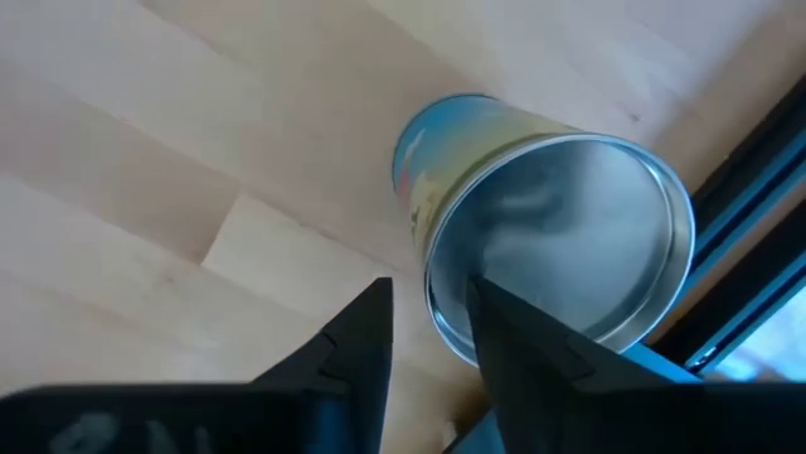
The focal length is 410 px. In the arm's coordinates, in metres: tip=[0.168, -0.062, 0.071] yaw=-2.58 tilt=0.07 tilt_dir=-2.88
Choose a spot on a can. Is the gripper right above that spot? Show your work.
Can: at (547, 207)
Going straight down, the gripper lands at: (441, 292)
Error right in the image ≈ 0.029 m
Error up in the image ≈ 0.020 m
Image right, in the arm's axes = (cos(yaw), sin(yaw)) = (cos(-2.58), sin(-2.58)) = (-0.846, -0.533)
Image up, in the arm's axes = (-sin(yaw), cos(yaw)) = (0.533, -0.846)
Move = error right × image right + error up × image up = 0.029 × (-0.846, -0.533) + 0.020 × (0.533, -0.846) = (-0.014, -0.032) m
New position = tip + move = (0.168, -0.062) + (-0.014, -0.032) = (0.154, -0.094) m
Length of the move = √((-0.014)² + (-0.032)²) = 0.035 m
Lined up (within 0.02 m)? 0.035 ≥ 0.02, so no
